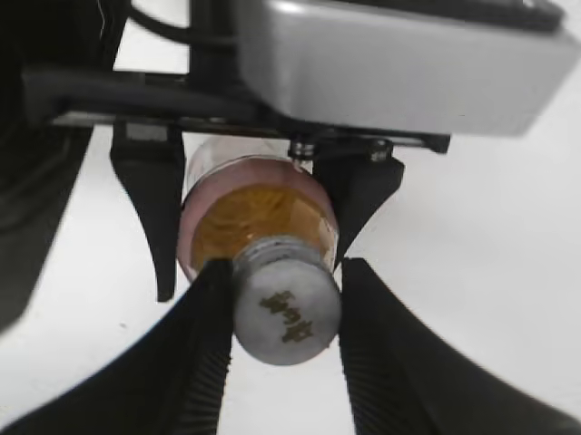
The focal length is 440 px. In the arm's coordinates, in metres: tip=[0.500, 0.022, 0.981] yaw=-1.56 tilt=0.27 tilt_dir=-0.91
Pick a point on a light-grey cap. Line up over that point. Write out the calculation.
Light-grey cap: at (286, 311)
Going straight down, the gripper lands at: (288, 294)
Gap right in the picture ≈ -0.004 m
Gap up in the picture ≈ 0.002 m
Picture right, in the arm's axes = (cos(yaw), sin(yaw)) = (cos(-1.56), sin(-1.56)) = (0.011, -1.000)
Picture up, in the arm's axes = (-sin(yaw), cos(yaw)) = (1.000, 0.011)
Move = gap right × picture right + gap up × picture up = -0.004 × (0.011, -1.000) + 0.002 × (1.000, 0.011) = (0.002, 0.004) m
New position = tip + move = (0.500, 0.022) + (0.002, 0.004) = (0.502, 0.026) m
Distance to move = √(0.002² + 0.004²) = 0.004 m
Lined up before moving (within 0.02 m)? 0.004 < 0.02, so yes
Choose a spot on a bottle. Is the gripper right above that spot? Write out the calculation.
Bottle: at (246, 222)
Going straight down, the gripper lands at: (288, 294)
Gap right in the picture ≈ -0.007 m
Gap up in the picture ≈ 0.011 m
Picture right, in the arm's axes = (cos(yaw), sin(yaw)) = (cos(-1.56), sin(-1.56)) = (0.011, -1.000)
Picture up, in the arm's axes = (-sin(yaw), cos(yaw)) = (1.000, 0.011)
Move = gap right × picture right + gap up × picture up = -0.007 × (0.011, -1.000) + 0.011 × (1.000, 0.011) = (0.011, 0.007) m
New position = tip + move = (0.500, 0.022) + (0.011, 0.007) = (0.511, 0.029) m
Distance to move = √(0.011² + 0.007²) = 0.013 m
Lined up (within 0.02 m)? 0.013 < 0.02, so yes
